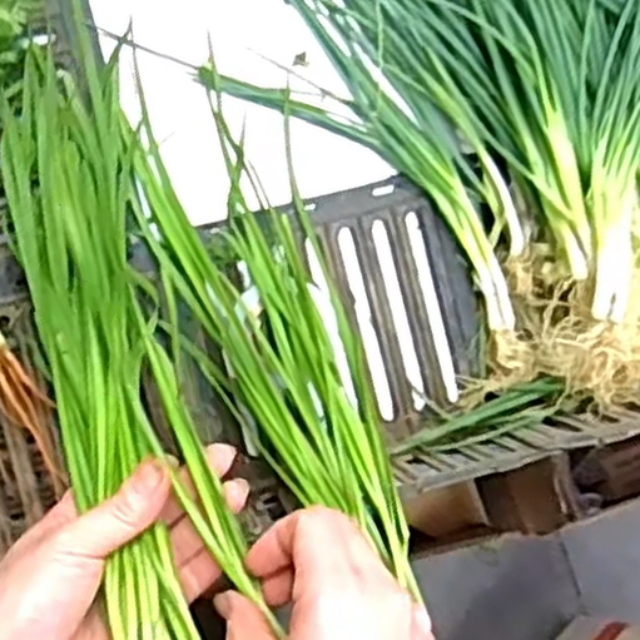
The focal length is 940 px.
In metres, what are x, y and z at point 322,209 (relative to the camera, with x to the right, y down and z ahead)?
(0.001, -0.072, 0.612)

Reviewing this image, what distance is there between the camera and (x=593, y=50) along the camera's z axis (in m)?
0.577

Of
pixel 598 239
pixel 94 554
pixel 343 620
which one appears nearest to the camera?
pixel 343 620

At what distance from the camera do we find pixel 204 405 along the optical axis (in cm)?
59.4

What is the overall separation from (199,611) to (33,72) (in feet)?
1.130

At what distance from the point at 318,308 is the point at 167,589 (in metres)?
0.206

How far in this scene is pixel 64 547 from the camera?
0.393 m

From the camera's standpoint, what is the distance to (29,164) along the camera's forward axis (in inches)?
22.14

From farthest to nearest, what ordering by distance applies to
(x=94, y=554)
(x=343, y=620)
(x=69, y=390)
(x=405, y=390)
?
(x=405, y=390) > (x=69, y=390) > (x=94, y=554) > (x=343, y=620)

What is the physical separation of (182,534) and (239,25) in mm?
332

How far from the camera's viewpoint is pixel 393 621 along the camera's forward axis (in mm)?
373

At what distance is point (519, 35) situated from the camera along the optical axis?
576 mm

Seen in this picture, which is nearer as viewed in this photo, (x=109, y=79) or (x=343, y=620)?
(x=343, y=620)

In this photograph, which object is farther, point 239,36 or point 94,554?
point 239,36

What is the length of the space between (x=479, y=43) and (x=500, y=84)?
0.112 feet

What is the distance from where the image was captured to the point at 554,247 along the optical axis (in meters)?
0.589

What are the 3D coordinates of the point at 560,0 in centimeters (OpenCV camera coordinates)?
(14.6, -19.5, 58.3)

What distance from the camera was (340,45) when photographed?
609 millimetres

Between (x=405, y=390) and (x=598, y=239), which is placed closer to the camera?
(x=598, y=239)

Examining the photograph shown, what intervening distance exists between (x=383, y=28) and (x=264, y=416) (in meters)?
0.267

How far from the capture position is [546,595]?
4.400ft

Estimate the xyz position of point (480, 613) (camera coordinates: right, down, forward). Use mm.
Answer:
(227, 417, 1346)

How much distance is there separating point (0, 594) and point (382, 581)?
15.9cm
